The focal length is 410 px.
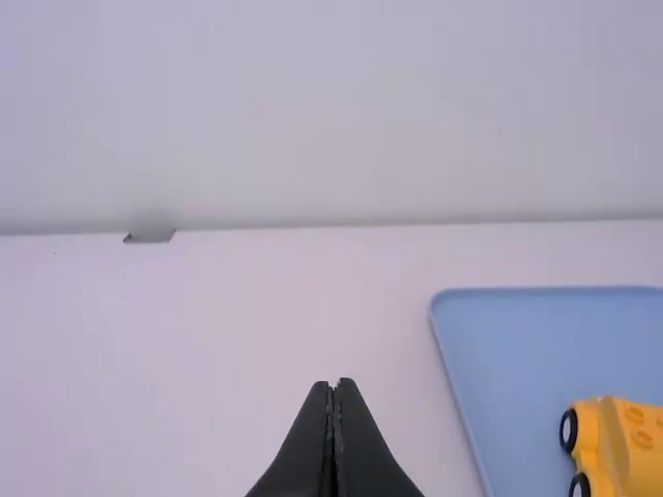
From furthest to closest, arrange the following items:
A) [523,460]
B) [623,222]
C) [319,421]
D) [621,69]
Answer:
1. [623,222]
2. [621,69]
3. [523,460]
4. [319,421]

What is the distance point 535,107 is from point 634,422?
421 millimetres

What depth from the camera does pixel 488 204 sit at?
0.599 m

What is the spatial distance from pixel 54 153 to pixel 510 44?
608mm

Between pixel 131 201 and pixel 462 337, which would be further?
pixel 131 201

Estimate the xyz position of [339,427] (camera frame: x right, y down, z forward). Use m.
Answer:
(0.001, 0.031, 0.072)

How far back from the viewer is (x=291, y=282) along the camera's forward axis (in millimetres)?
464

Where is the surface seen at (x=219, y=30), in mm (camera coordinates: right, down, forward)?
(-134, -263, 475)

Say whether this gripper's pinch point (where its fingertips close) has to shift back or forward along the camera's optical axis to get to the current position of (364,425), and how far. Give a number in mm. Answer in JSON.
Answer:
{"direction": "back", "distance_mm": 25}

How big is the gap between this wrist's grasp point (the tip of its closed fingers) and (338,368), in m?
0.269

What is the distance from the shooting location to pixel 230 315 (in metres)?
0.417

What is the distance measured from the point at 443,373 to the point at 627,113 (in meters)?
0.455

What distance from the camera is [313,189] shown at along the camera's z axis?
1.906ft

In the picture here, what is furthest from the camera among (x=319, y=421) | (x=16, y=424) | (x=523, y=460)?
(x=16, y=424)

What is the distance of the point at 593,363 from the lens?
35.2 centimetres

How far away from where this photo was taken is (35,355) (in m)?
0.370

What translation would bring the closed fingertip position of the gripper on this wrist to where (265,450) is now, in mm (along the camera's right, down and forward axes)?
(-49, 107, 195)

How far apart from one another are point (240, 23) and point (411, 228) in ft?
1.100

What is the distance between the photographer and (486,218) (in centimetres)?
61.1

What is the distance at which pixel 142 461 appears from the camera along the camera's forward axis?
0.284m

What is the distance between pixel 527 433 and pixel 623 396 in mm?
95

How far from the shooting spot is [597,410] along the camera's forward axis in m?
0.270

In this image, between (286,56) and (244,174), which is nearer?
(286,56)

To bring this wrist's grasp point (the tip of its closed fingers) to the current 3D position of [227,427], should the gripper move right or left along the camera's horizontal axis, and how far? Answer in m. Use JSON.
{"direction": "left", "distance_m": 0.081}

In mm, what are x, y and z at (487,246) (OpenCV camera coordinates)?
(201, -8, 526)

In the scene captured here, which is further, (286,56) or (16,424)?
(286,56)

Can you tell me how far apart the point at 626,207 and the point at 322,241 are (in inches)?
18.22
